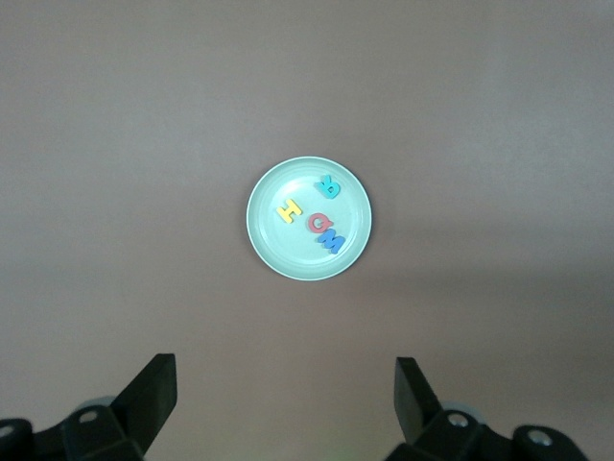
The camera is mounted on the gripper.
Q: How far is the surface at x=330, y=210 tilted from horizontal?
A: Approximately 1°
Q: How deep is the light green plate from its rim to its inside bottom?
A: Approximately 2.0 cm
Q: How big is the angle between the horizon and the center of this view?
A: Approximately 82°
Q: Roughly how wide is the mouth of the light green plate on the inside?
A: Approximately 18.7 cm
